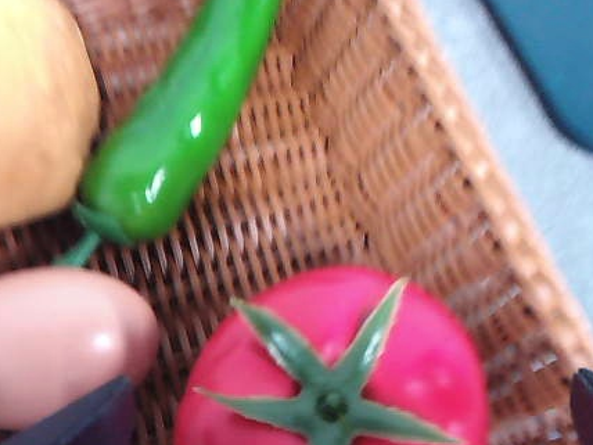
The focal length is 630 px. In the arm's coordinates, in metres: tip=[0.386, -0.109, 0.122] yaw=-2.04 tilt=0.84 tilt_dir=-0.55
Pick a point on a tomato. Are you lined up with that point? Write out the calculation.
Tomato: pixel (333, 427)
Spot straight below the gripper: (354, 407)
Error right in the image ~ -0.004 m
Error up in the image ~ -0.004 m
Image right, in the arm's axes = (cos(yaw), sin(yaw)) = (cos(-2.04), sin(-2.04)) = (-0.452, -0.892)
Image up, in the arm's axes = (-sin(yaw), cos(yaw)) = (0.892, -0.452)
Move = error right * image right + error up * image up = -0.004 * (-0.452, -0.892) + (-0.004) * (0.892, -0.452) = (-0.002, 0.005) m
New position = tip + move = (0.386, -0.109) + (-0.002, 0.005) = (0.384, -0.104) m
Distance to move = sqrt((-0.002)**2 + 0.005**2) = 0.005 m
Lined up (within 0.02 m)? 0.005 < 0.02, so yes
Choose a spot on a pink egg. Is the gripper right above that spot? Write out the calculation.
Pink egg: pixel (33, 341)
Spot straight below the gripper: (354, 407)
Error right in the image ~ -0.081 m
Error up in the image ~ 0.022 m
Image right, in the arm's axes = (cos(yaw), sin(yaw)) = (cos(-2.04), sin(-2.04)) = (-0.452, -0.892)
Image up, in the arm's axes = (-sin(yaw), cos(yaw)) = (0.892, -0.452)
Move = error right * image right + error up * image up = -0.081 * (-0.452, -0.892) + 0.022 * (0.892, -0.452) = (0.056, 0.062) m
New position = tip + move = (0.386, -0.109) + (0.056, 0.062) = (0.442, -0.047) m
Distance to move = sqrt(0.056**2 + 0.062**2) = 0.084 m
Lined up (within 0.02 m)? 0.084 >= 0.02, so no
